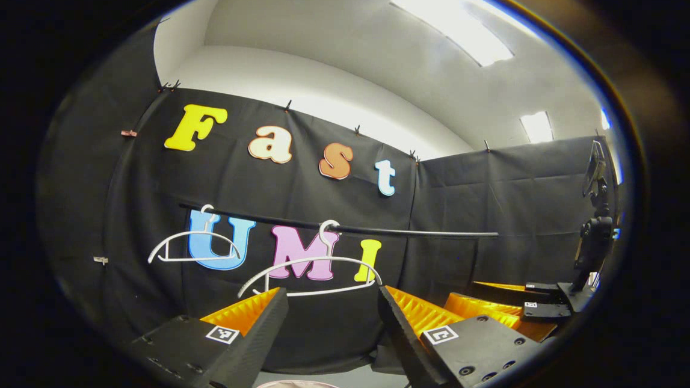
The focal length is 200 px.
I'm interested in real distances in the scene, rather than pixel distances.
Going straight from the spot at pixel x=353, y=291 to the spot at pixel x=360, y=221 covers 45.0 cm.
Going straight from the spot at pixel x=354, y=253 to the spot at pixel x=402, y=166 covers 80.1 cm.
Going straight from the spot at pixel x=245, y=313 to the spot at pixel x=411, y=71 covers 254.9 cm.
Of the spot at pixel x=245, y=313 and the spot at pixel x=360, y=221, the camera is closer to the spot at pixel x=245, y=313.
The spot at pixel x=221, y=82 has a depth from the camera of 103.9 cm.
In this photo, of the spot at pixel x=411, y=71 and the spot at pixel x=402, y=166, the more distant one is the spot at pixel x=411, y=71.
